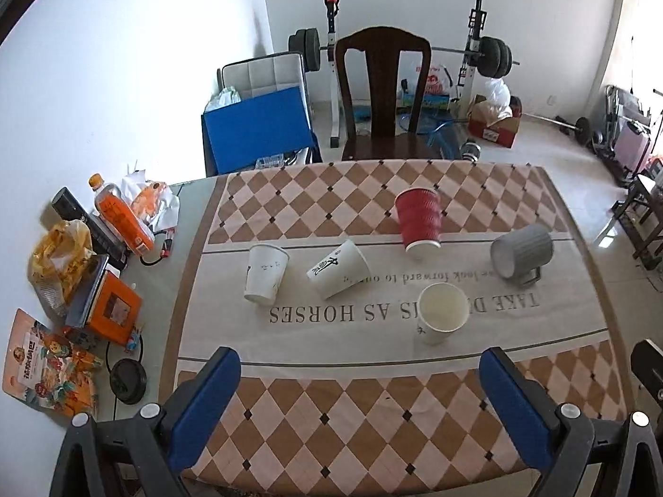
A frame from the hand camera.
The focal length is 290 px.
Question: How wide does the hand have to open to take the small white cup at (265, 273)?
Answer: 6.3 centimetres.

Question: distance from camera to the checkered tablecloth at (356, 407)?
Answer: 39.7 centimetres.

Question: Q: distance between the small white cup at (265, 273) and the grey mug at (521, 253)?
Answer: 43.8 centimetres.

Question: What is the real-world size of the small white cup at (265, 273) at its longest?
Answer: 10.1 centimetres.

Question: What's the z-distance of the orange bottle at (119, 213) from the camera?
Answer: 45.4 centimetres.

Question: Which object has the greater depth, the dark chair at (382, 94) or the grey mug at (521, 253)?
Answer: The dark chair.

